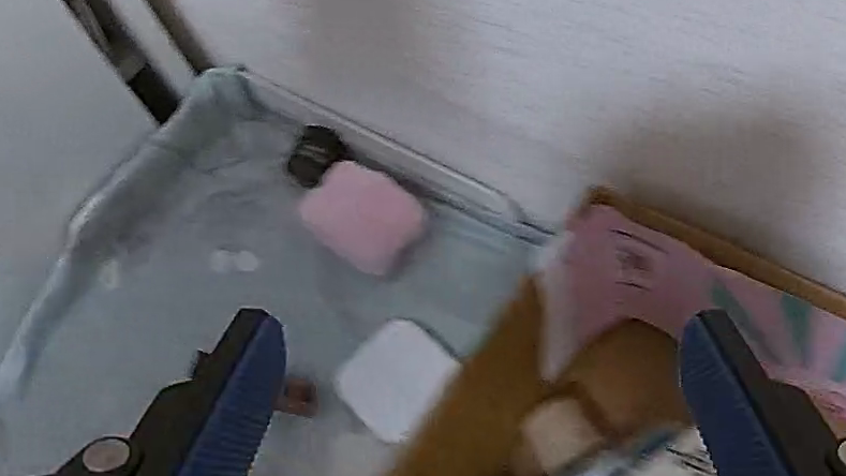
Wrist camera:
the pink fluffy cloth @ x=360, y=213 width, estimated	7.1 centimeters
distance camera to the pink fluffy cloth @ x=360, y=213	40.5 centimeters
